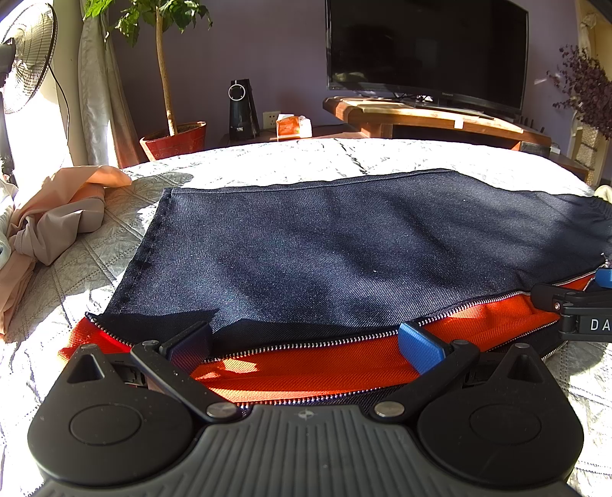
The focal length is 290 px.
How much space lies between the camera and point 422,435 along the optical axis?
4.6 centimetres

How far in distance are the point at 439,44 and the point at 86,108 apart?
4.546 feet

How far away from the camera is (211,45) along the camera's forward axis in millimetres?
941

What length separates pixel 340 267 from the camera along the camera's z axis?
0.638ft

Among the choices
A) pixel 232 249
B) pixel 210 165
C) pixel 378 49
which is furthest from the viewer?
pixel 378 49

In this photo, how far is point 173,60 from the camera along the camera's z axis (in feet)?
3.084

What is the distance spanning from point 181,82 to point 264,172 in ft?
3.482

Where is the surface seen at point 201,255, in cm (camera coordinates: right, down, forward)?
(-8.1, -0.2, 21.3)

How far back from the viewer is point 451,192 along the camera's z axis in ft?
0.928

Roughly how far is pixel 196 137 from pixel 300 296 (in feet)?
2.950

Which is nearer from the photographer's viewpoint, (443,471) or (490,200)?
(443,471)

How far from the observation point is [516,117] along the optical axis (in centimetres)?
108.9

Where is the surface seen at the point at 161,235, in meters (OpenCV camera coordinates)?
(-0.127, -0.020, 0.231)

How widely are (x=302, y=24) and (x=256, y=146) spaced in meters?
0.971

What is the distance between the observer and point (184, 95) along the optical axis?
104.9 centimetres

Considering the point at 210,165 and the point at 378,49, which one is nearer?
the point at 210,165

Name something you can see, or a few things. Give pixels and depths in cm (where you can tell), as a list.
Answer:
- quilted grey-white bedspread (306, 157): 40.4 cm
- crumpled peach garment (57, 214)

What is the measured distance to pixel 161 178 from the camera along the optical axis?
1.233ft
